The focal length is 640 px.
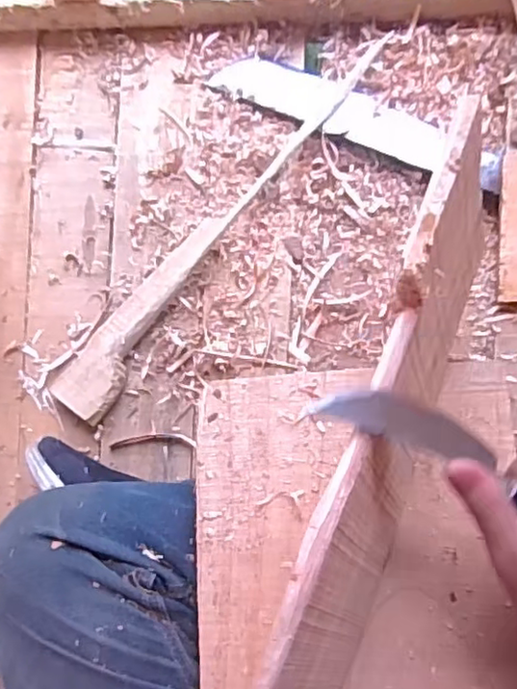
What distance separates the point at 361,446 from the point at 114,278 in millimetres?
407

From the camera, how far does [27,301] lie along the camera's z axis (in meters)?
0.64

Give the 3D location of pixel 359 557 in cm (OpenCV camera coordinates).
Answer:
(5.3, 11.2, 32.1)

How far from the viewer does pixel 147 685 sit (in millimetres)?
356

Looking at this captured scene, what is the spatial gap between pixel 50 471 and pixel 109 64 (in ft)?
1.35

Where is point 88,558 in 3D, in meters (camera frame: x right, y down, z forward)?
(-0.105, 0.132, 0.369)

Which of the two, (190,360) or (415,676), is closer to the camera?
(415,676)

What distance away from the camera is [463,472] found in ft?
1.00

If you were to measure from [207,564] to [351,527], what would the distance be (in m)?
0.12

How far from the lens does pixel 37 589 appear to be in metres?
0.35

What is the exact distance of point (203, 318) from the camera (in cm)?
62.7

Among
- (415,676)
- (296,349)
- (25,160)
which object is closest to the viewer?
(415,676)

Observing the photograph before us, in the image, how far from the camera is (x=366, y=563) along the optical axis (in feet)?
1.10

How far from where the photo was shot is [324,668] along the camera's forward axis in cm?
30.6

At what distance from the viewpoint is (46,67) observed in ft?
2.26

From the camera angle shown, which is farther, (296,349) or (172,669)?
(296,349)

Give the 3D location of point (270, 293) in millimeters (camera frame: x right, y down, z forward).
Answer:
(9, -43, 624)

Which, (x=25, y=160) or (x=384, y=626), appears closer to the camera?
(x=384, y=626)

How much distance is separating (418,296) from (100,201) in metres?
0.43

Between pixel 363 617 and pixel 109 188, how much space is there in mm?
484

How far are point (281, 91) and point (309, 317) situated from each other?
21.3 centimetres

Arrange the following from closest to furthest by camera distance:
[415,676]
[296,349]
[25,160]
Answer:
[415,676], [296,349], [25,160]

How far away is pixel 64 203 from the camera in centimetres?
66.3
